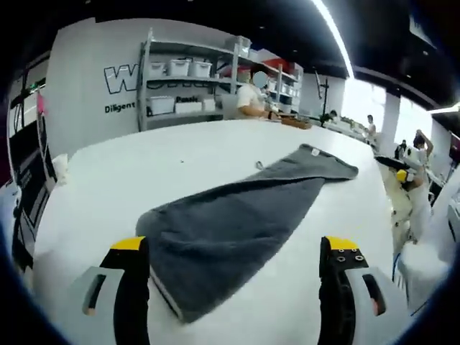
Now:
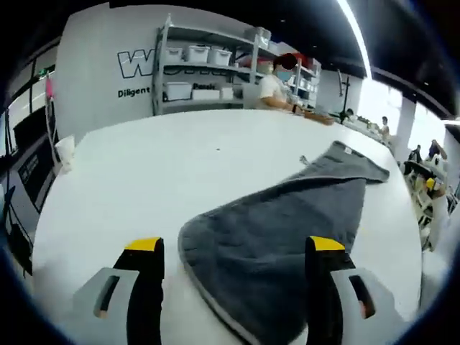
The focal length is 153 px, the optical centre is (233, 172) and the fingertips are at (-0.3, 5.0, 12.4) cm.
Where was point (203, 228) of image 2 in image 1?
[153, 219]
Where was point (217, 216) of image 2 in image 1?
[164, 211]
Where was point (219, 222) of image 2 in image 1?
[166, 215]
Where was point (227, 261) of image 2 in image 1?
[166, 244]
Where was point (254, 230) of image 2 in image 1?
[192, 221]
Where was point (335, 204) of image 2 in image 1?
[276, 203]
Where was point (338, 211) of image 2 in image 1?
[277, 209]
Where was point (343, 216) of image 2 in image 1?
[281, 213]
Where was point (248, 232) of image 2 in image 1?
[187, 222]
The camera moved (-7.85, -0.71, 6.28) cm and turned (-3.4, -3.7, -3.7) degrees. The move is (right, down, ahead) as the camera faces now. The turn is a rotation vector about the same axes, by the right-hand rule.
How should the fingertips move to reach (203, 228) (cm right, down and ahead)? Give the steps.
In image 1: (153, 219)
Lens distortion: too large to triangulate
Depth by eye ≈ 15.8 cm
Right of the camera ≈ -3.3 cm
Down from the camera ≈ 6.1 cm
From the fingertips = (right, down, depth) − fingertips = (-3.3, 6.1, 15.8) − (-0.3, 5.0, 12.4) = (-3.0, 1.1, 3.4) cm
Between the fingers? no
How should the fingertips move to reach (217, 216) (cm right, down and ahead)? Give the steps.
In image 1: (164, 211)
Lens distortion: too large to triangulate
Depth by eye ≈ 17.4 cm
Right of the camera ≈ -1.9 cm
Down from the camera ≈ 5.2 cm
From the fingertips = (right, down, depth) − fingertips = (-1.9, 5.2, 17.4) − (-0.3, 5.0, 12.4) = (-1.6, 0.2, 5.0) cm
Between the fingers? no
